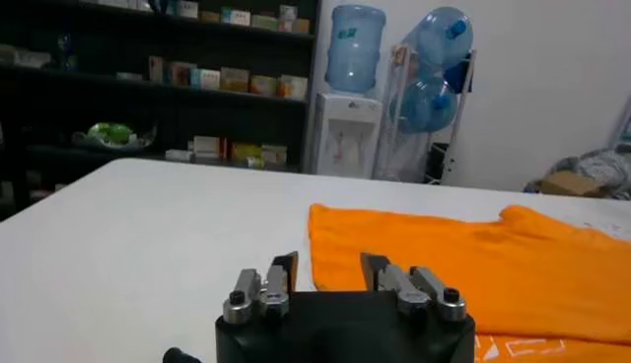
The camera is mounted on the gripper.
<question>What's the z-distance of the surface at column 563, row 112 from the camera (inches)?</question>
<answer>82.9 inches</answer>
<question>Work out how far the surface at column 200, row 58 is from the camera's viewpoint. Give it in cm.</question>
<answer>177.8 centimeters</answer>
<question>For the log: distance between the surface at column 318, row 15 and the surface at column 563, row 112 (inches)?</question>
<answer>67.4 inches</answer>
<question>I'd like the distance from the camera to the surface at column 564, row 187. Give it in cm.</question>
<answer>197.6 centimeters</answer>
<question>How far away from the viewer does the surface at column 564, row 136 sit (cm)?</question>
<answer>216.2 centimeters</answer>
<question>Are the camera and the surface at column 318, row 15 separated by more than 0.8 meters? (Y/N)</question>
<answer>Y</answer>
